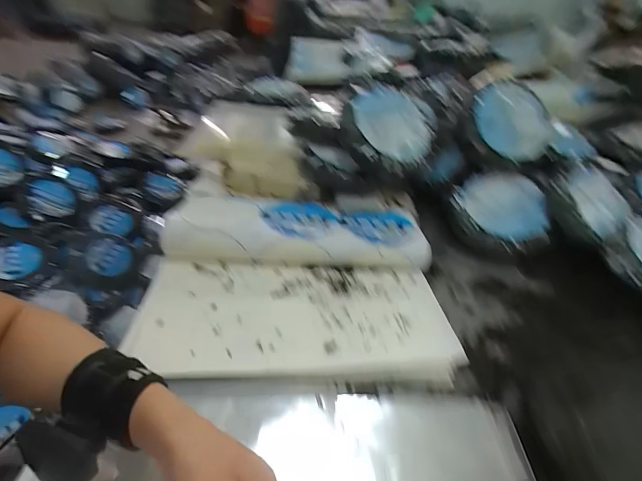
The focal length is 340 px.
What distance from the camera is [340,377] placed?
436 mm

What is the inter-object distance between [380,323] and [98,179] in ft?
4.380

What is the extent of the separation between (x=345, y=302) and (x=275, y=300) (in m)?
0.106

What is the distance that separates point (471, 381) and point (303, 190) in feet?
1.414

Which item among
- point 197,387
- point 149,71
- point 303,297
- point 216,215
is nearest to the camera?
point 197,387

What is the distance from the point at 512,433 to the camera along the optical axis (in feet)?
1.307

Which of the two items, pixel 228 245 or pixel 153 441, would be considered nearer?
pixel 153 441

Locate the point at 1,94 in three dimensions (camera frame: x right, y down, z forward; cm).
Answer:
(-161.5, -74.0, 172.7)

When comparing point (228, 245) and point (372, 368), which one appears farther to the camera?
point (228, 245)

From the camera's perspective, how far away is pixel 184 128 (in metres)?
2.207

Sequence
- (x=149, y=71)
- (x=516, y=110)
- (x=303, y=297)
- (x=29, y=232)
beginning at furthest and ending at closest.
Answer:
1. (x=149, y=71)
2. (x=29, y=232)
3. (x=516, y=110)
4. (x=303, y=297)

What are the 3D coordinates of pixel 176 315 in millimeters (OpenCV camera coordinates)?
(-205, 107, 486)

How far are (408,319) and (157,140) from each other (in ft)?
7.177

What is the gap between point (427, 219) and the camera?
2.726 ft

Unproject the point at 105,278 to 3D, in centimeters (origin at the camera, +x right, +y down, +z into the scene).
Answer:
(-71.2, 12.4, 113.0)

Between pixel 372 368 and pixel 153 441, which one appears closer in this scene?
pixel 153 441

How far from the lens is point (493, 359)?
47.8 centimetres

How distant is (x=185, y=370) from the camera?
1.397 feet

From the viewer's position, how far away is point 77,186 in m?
1.288

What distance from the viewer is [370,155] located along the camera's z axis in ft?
1.984

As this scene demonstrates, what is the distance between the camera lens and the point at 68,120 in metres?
2.126

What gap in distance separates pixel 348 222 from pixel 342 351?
0.241 metres

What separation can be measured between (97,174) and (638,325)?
64.06 inches
